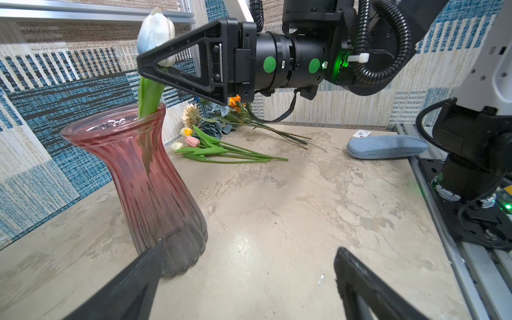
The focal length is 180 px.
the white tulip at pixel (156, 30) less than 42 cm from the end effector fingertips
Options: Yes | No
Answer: Yes
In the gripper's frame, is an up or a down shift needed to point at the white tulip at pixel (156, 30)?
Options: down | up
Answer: up
